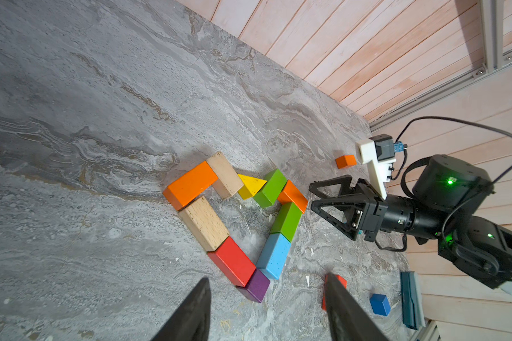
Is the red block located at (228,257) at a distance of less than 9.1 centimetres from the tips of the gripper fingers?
nope
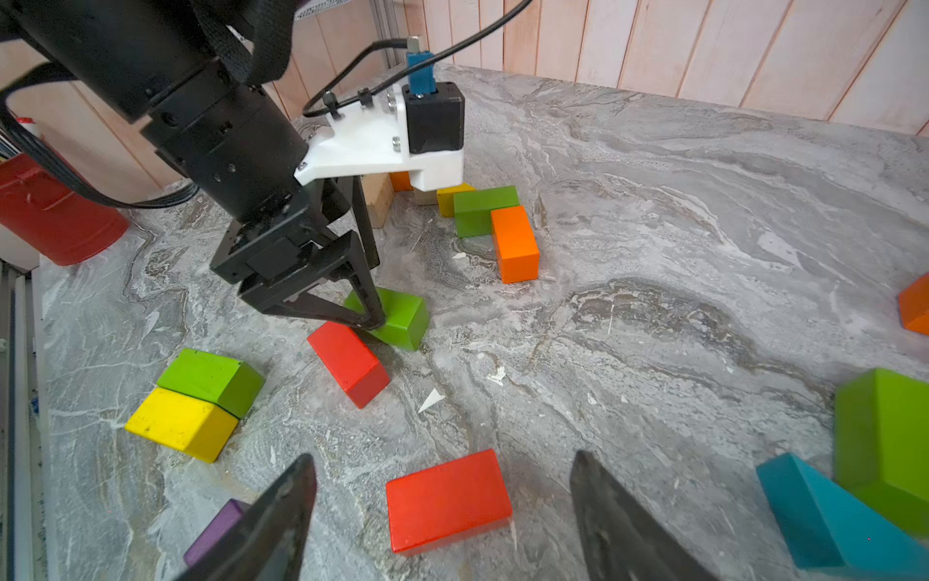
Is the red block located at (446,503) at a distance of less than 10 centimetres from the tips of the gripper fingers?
yep
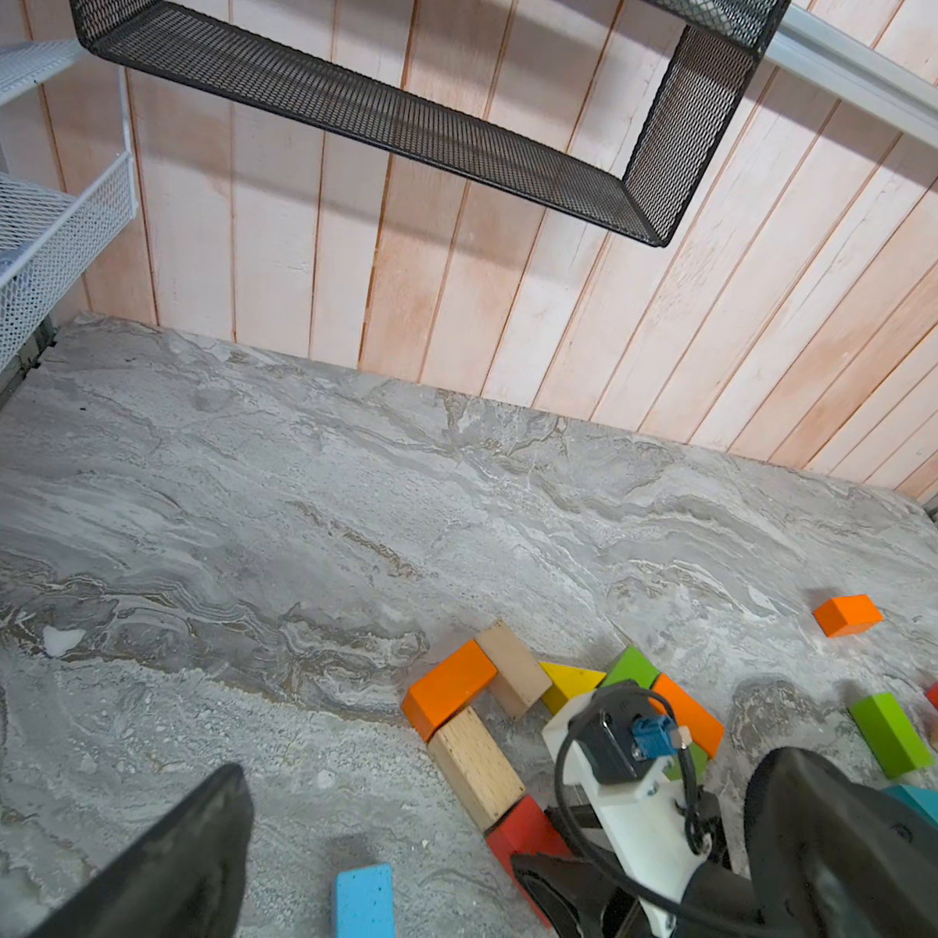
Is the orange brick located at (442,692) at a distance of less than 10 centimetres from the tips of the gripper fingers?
nope
